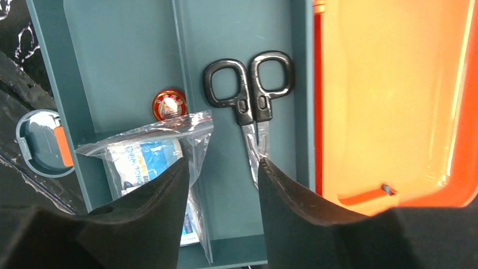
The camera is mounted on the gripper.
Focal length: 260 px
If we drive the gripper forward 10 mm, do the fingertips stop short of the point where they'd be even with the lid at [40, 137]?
Yes
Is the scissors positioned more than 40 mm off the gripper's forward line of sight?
No
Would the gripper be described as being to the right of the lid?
Yes
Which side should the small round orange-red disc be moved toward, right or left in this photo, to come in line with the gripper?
Right
